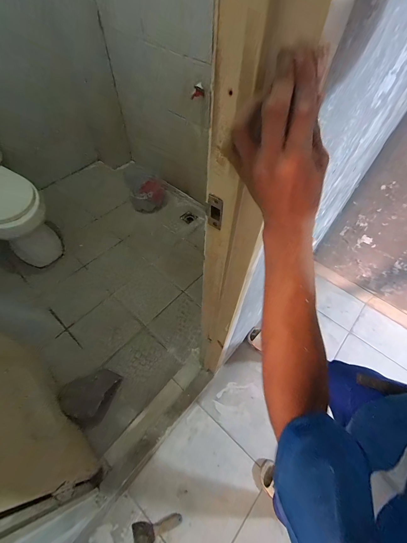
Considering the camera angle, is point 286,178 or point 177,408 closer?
point 286,178

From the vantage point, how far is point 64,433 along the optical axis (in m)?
0.970

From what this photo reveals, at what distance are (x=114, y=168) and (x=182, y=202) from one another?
2.315ft

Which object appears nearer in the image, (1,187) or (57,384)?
(57,384)

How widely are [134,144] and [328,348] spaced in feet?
7.003

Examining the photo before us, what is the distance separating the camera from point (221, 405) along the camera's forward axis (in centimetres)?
113.2

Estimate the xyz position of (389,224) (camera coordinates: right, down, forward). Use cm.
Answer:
(83.1, -20.9, 108.2)

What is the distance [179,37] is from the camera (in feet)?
5.549

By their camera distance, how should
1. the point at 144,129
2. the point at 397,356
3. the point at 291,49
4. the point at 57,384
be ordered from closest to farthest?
the point at 291,49 < the point at 57,384 < the point at 397,356 < the point at 144,129

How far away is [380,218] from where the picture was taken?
1.089m

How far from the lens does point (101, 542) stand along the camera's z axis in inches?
35.43

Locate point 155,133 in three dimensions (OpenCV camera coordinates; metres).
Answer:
(-0.407, -1.162, 2.040)

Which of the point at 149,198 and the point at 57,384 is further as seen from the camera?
the point at 149,198

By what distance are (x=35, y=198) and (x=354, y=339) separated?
6.293 ft

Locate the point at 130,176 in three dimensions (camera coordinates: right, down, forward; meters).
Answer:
(-0.553, -0.715, 1.830)

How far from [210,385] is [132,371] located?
0.401 metres

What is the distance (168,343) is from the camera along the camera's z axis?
1317 mm

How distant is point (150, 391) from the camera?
3.890 feet

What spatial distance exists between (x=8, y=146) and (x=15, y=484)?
195.2 cm

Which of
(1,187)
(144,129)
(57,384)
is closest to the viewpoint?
(57,384)

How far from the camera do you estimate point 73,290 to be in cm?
146.3

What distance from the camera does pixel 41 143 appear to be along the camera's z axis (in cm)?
182.0

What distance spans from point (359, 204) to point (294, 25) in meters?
1.132
